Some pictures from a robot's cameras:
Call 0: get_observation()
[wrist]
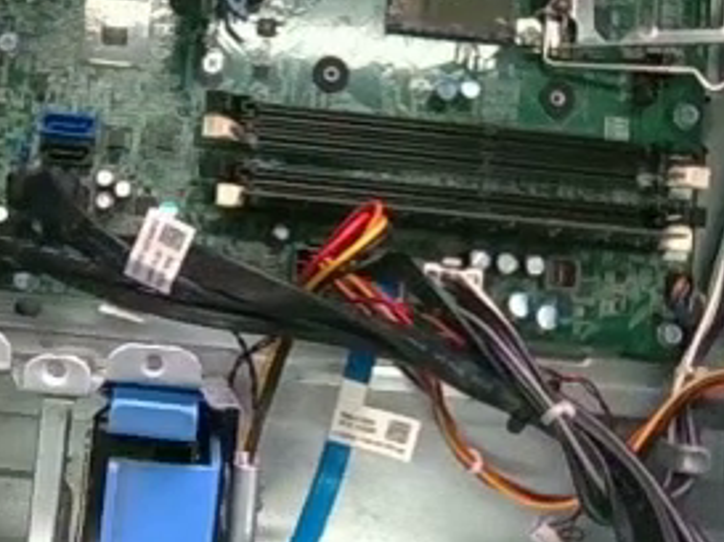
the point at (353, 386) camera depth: 30 cm
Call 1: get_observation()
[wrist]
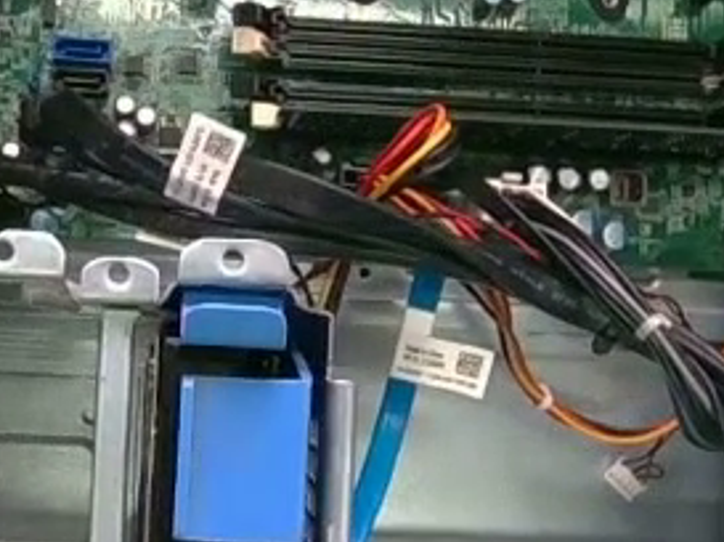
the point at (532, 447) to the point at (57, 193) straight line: 17 cm
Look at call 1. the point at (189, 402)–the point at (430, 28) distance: 18 cm
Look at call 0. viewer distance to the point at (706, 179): 34 cm
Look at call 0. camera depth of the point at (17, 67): 33 cm
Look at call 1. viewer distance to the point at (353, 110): 30 cm
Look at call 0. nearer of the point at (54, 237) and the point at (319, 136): the point at (54, 237)
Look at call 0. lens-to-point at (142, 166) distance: 33 cm
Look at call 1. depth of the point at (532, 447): 33 cm
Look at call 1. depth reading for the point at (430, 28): 31 cm
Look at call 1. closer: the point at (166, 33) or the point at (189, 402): the point at (189, 402)
